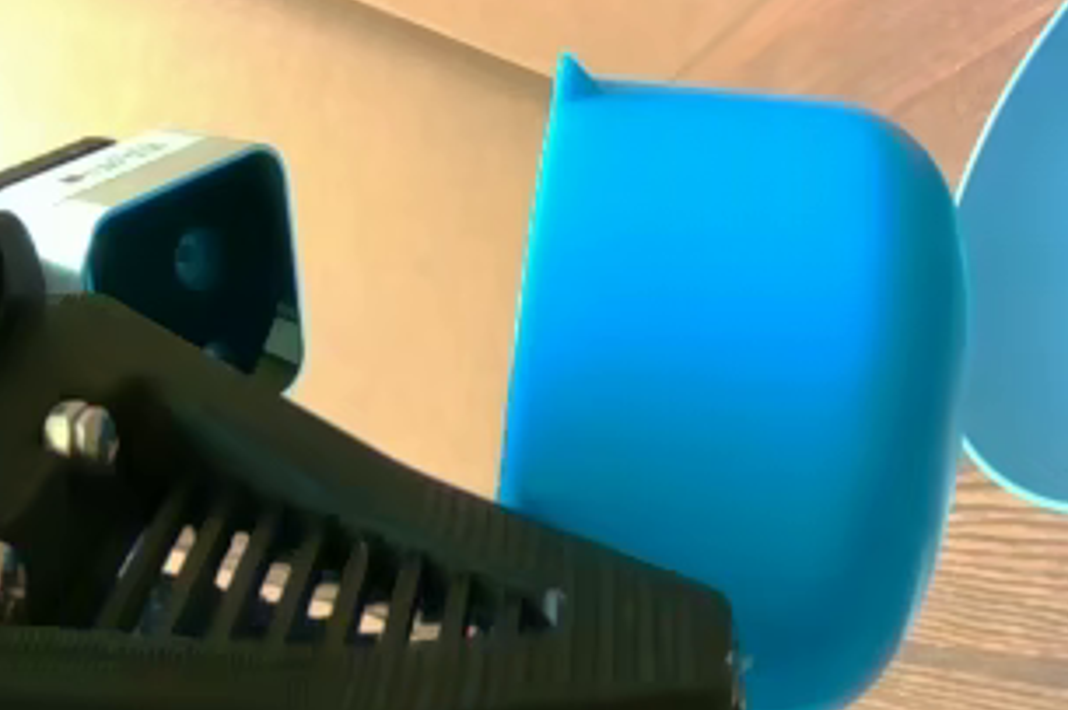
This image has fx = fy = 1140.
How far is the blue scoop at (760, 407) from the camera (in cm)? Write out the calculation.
Physical span ≈ 4.3 cm
Edges: (514, 371), (954, 436)
Span in the image = √((954 − 514)² + (436 − 371)²) = 445 px
Distance = focal length × physical span / span in the image = 1140 × 4.3 / 445 = 11.0 cm
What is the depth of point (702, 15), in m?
0.795
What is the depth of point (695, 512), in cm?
10.3
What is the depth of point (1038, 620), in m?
0.405
